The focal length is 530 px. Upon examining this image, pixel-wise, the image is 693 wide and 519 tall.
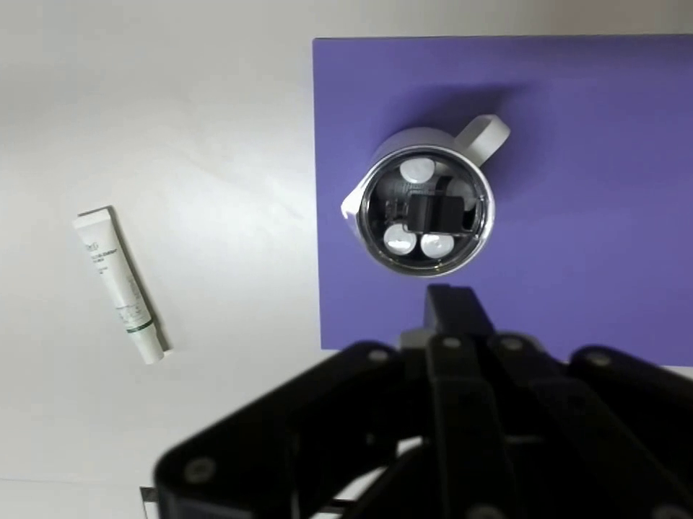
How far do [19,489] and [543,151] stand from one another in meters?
0.63

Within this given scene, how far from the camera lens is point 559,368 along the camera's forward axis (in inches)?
4.74

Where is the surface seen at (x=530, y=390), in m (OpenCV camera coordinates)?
(0.036, 0.026, 0.103)

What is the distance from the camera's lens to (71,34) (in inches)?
16.02

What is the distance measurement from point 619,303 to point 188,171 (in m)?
0.37

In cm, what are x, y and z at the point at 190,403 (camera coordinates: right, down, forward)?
(-15.0, 13.9, 51.4)

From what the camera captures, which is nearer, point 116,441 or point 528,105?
point 528,105

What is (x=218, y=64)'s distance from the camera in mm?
402

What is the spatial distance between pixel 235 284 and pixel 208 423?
155 mm

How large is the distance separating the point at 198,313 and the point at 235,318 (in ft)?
0.11

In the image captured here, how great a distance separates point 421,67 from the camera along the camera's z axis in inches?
15.21

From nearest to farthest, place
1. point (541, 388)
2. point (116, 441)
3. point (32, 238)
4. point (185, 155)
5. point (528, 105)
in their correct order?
1. point (541, 388)
2. point (528, 105)
3. point (185, 155)
4. point (32, 238)
5. point (116, 441)

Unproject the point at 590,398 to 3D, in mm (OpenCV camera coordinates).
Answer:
(46, 26, 98)

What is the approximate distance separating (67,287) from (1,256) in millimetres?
63

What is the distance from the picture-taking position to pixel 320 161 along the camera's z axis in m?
0.42

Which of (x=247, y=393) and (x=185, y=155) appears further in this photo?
(x=247, y=393)

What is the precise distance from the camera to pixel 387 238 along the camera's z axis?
34.0cm

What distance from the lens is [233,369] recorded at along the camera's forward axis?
1.626 ft

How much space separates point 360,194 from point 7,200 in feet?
1.08

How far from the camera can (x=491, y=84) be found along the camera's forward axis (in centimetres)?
38.5

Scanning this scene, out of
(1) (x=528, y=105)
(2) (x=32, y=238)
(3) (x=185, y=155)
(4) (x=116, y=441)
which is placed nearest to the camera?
(1) (x=528, y=105)

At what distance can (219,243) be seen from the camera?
45.2cm

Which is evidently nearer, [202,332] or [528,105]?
[528,105]
